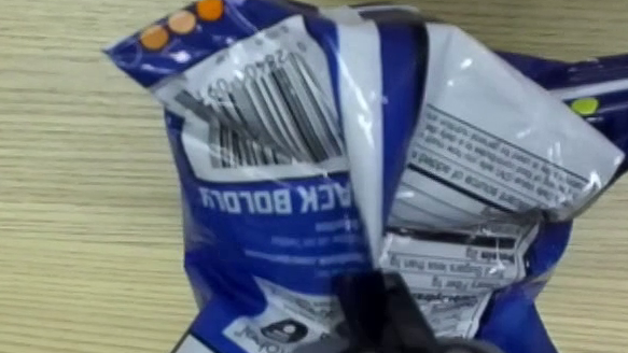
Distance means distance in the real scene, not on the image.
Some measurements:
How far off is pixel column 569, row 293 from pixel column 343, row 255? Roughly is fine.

17 cm

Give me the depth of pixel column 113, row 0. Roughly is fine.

28 cm

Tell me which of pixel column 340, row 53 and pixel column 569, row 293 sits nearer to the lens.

pixel column 340, row 53

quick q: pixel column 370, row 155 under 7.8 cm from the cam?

no

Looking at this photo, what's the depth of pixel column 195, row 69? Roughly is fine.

16 cm

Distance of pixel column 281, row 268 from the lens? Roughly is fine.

16 cm

